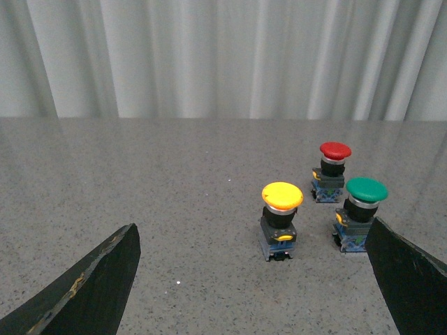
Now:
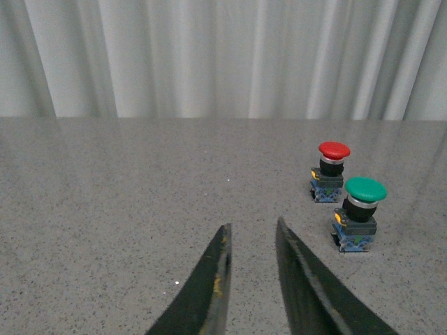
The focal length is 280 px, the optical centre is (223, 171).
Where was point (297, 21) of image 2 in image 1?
[298, 22]
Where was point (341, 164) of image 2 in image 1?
[342, 164]
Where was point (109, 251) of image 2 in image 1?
hidden
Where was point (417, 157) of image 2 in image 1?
[418, 157]
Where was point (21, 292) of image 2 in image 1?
[23, 292]
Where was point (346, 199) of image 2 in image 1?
[347, 199]
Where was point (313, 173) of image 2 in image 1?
[314, 173]
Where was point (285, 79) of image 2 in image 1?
[286, 79]
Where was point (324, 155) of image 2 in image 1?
[325, 156]
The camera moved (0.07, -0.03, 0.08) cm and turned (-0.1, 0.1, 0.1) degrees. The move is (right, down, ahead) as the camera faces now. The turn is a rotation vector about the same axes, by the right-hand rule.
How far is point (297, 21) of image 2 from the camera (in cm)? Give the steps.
Match in image 1: (298, 22)
Lens distortion: small
With the camera's turn undone = (298, 22) rotated by (0.1, -0.1, -0.1) degrees = (297, 21)
Disparity in x = 297 - 297 = 0 px, too small to triangulate
Estimated depth ≈ 59.4 cm
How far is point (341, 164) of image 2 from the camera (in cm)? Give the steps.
Match in image 1: (342, 164)
Lens distortion: small
With the camera's turn undone = (342, 164) rotated by (0.1, -0.1, -0.1) degrees = (341, 163)
Disparity in y = 163 - 164 = -1 px, too small to triangulate
Estimated depth ≈ 34.9 cm
